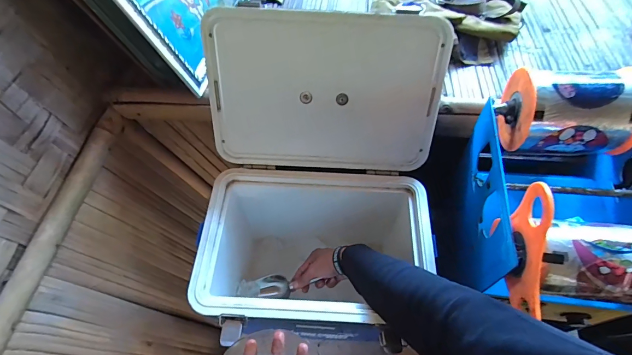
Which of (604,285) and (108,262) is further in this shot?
(108,262)

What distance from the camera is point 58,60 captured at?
1.881 feet

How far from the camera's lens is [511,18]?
673 millimetres

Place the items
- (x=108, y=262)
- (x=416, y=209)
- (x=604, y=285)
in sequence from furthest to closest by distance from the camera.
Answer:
1. (x=108, y=262)
2. (x=416, y=209)
3. (x=604, y=285)

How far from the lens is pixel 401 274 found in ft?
1.39

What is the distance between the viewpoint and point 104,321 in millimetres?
603

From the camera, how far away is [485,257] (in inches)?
17.67

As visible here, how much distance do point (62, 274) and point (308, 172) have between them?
43.6 cm

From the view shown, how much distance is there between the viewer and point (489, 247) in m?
0.44

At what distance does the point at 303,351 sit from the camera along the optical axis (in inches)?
16.59

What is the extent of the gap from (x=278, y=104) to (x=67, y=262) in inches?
17.09

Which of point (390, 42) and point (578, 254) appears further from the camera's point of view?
point (390, 42)

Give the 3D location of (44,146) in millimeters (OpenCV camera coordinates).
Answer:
(-432, -49, 541)

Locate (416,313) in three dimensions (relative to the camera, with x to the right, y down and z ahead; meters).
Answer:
(0.120, 0.163, 0.392)

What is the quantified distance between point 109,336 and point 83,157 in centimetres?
32.6

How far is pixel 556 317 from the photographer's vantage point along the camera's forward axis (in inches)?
19.84

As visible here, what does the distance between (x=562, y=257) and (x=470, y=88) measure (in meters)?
0.37

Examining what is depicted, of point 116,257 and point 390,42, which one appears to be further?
point 116,257

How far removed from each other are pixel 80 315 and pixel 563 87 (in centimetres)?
81.4

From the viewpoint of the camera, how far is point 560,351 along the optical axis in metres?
0.24

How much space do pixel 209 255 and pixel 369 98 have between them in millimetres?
359

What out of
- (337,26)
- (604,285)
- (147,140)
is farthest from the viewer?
(147,140)

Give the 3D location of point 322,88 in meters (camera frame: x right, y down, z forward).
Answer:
(0.011, -0.141, 0.534)
